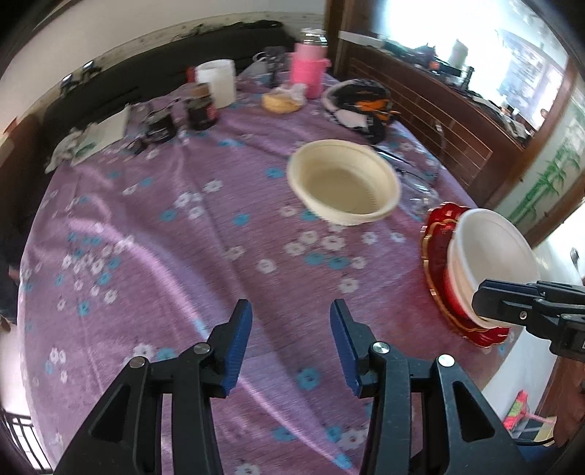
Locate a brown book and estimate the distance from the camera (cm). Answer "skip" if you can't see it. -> skip
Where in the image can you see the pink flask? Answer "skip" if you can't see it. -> (309, 69)
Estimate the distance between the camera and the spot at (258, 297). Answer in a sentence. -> The z-distance from the camera to the spot at (258, 297) is 22.9cm.
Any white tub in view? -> yes
